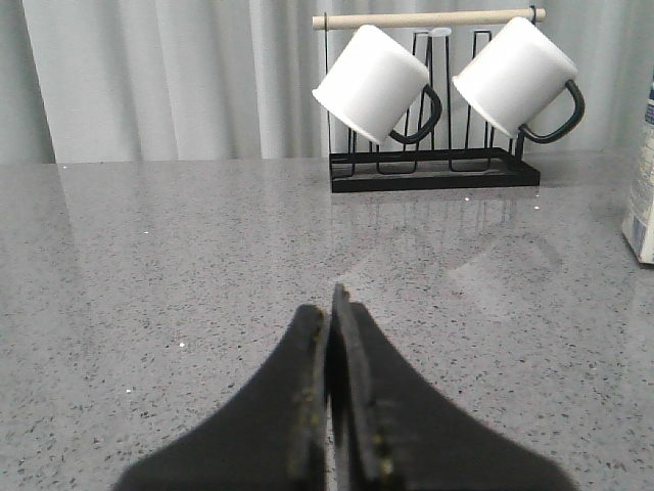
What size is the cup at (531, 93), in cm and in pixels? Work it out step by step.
True span ≈ 11.6 cm
Endpoints: (485, 47), (568, 130)
Apparent span = √((568 - 485)² + (130 - 47)²) = 117 px
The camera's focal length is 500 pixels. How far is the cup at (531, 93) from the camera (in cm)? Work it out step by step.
Distance = focal length × true span / apparent span = 500 × 11.6 / 117 = 49.6 cm
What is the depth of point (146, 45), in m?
0.667
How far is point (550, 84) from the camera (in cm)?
48.8
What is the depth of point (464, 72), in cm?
52.6
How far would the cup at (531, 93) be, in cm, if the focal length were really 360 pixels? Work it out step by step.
Distance = focal length × true span / apparent span = 360 × 11.6 / 117 = 35.7 cm
